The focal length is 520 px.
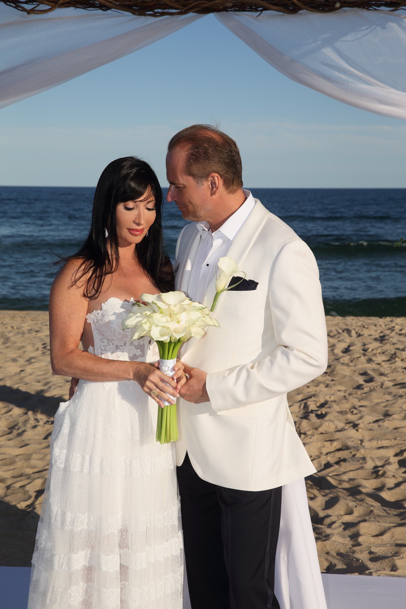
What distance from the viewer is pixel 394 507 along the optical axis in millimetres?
3891

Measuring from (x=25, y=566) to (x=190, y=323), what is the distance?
224 centimetres

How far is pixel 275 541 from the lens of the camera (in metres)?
2.19

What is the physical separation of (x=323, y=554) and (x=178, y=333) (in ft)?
7.52

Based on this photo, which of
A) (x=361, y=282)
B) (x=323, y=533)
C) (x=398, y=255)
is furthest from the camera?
(x=398, y=255)

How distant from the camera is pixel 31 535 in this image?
3588 mm

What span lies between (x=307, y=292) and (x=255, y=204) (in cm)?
50

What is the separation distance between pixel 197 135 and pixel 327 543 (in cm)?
276

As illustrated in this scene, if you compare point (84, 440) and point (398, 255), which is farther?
point (398, 255)

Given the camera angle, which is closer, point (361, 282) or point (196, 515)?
point (196, 515)

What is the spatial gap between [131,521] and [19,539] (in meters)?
1.86

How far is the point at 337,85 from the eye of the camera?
2.52 metres

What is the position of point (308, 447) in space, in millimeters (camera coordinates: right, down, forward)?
(981, 1333, 4848)

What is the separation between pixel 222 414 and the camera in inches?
84.3

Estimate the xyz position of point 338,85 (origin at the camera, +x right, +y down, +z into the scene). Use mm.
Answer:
(653, -1057, 2514)

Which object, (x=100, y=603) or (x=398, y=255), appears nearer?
(x=100, y=603)

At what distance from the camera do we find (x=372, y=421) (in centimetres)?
537

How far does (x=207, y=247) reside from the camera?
236 cm

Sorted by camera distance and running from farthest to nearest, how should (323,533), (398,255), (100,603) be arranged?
(398,255)
(323,533)
(100,603)

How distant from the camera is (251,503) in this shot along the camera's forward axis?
2105mm

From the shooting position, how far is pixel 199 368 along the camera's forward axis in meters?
2.18

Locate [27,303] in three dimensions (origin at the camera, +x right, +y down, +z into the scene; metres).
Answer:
(-4.55, -0.02, 13.54)

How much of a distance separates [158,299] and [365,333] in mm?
7605
